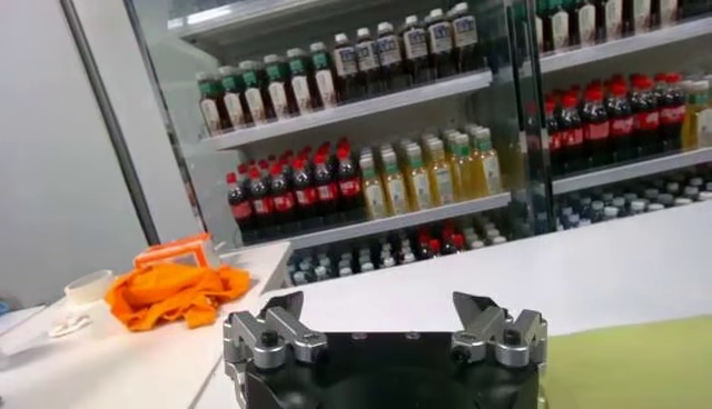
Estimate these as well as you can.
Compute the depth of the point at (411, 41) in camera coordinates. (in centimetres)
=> 104.9
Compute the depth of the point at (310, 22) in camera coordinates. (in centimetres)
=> 129.0
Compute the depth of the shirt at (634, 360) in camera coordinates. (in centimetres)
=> 33.3
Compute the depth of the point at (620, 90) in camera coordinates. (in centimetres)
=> 106.2
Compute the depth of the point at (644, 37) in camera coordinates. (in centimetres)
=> 100.0
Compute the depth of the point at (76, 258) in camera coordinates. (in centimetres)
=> 182.1
